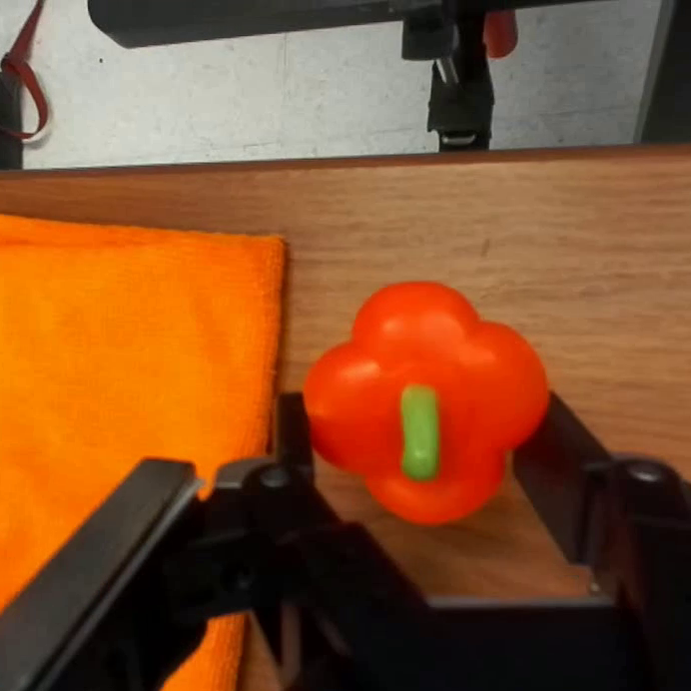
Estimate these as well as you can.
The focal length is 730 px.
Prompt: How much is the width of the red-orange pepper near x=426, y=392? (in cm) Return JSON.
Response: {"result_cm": 4.0}

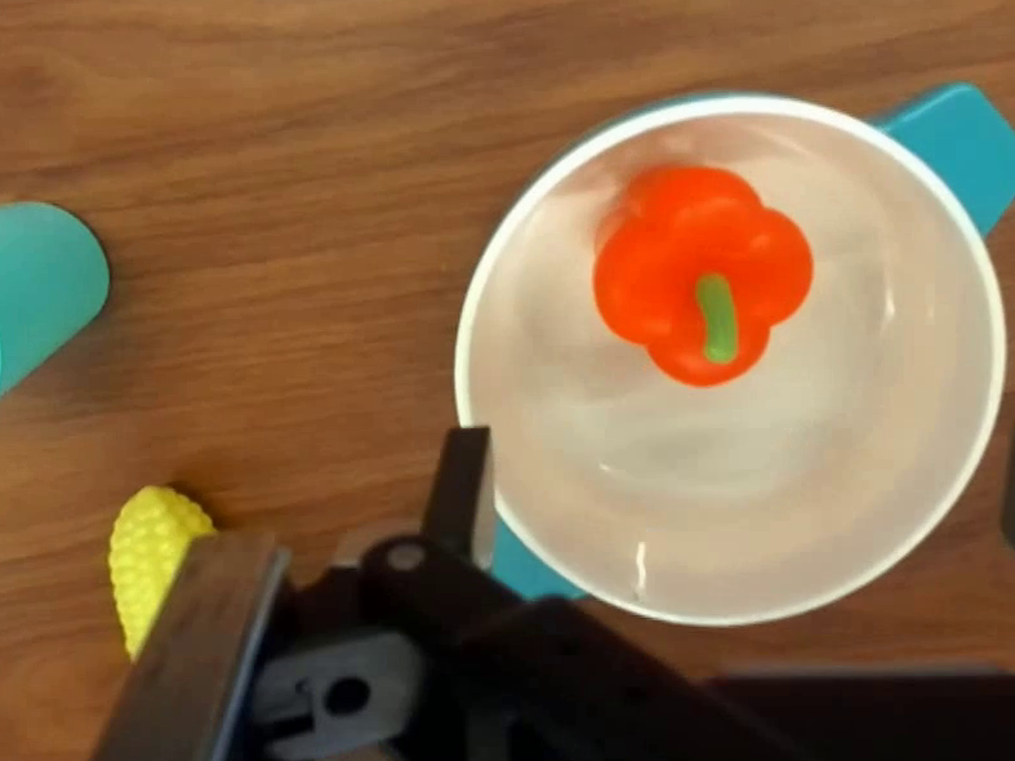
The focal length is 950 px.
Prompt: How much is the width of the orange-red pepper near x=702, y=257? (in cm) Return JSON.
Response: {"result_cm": 5.0}

